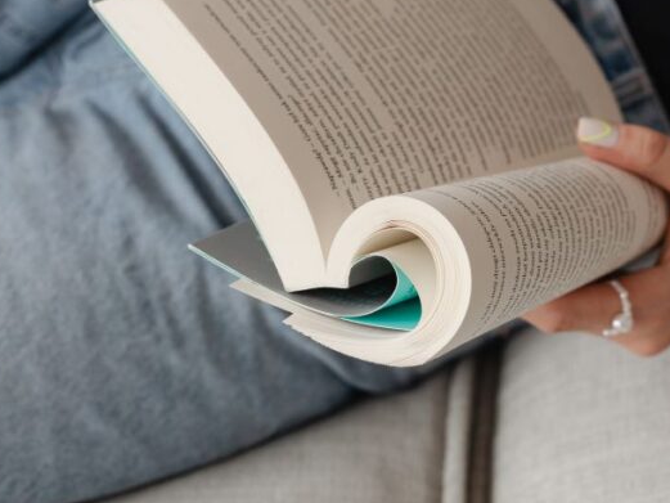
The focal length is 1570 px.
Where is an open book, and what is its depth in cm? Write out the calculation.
Position in the image: (396, 138)
Edge pixels: (95, 0), (629, 261)
Size in the image = √((629 − 95)² + (261 − 0)²) = 594 px
True size ≈ 26.0 cm
Depth = focal length × true size / size in the image = 1570 × 26.0 / 594 = 68.7 cm
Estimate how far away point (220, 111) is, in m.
0.66
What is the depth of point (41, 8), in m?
0.85
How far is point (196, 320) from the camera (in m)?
0.81
